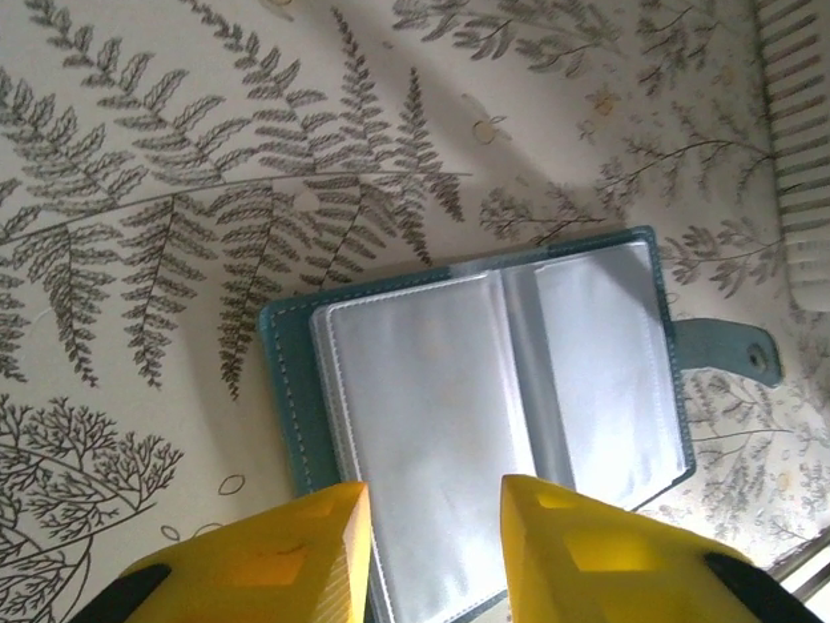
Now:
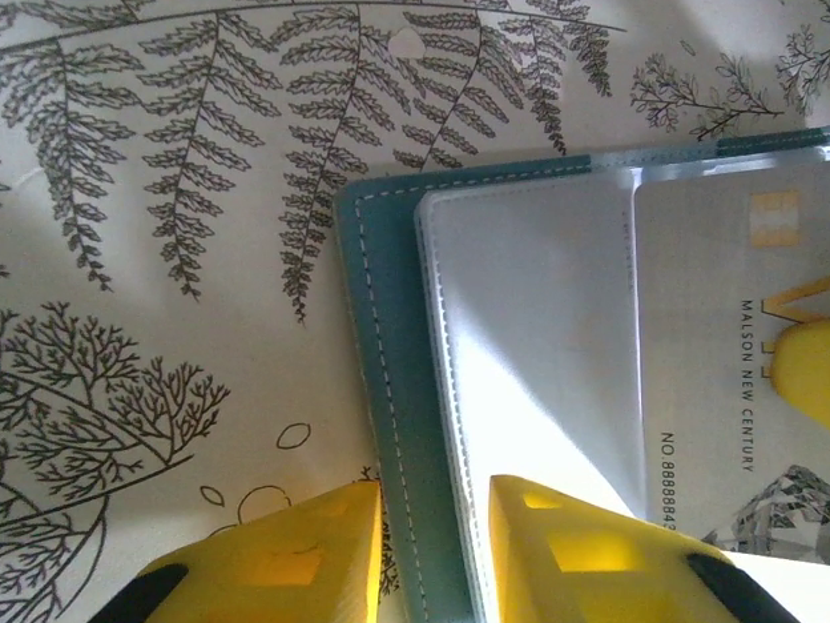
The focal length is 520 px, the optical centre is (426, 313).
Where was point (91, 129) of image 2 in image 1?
[86, 279]
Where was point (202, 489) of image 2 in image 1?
[163, 528]
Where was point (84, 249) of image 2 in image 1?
[79, 360]
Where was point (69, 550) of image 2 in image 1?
[63, 579]
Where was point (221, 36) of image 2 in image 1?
[175, 210]
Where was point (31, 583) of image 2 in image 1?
[33, 606]
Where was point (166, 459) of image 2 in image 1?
[136, 507]
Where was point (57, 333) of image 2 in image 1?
[59, 419]
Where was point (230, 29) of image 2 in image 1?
[182, 205]
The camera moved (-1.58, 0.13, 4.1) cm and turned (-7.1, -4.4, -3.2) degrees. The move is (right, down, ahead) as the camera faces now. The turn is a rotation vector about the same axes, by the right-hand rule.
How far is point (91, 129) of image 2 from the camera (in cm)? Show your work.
Match in image 1: (86, 279)
Lens distortion: small
Corrected for the turn = (86, 279) rotated by (7.1, 4.4, 3.2) degrees = (139, 199)
Shift in y = 199 − 129 = 70 px
Pixels from centre = 199 − 313 = -114 px
Depth = (focal length × move down − pixels from centre × move ahead) / shift = (520 × 0.13 − (-114) × 4.1) / 70 = (67.6 − (-467.4)) / 70 = 535 / 70 = 7.6 cm
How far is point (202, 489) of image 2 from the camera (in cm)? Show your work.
Match in image 1: (163, 528)
Lens distortion: small
Corrected for the turn = (163, 528) rotated by (7.1, 4.4, 3.2) degrees = (212, 437)
Shift in y = 437 − 489 = -52 px
Pixels from centre = 437 − 313 = 124 px
Depth = (focal length × move down − pixels from centre × move ahead) / shift = (520 × 0.13 − 124 × 4.1) / (-52) = (67.6 − 508.4) / (-52) = -440.8 / (-52) = 8.5 cm
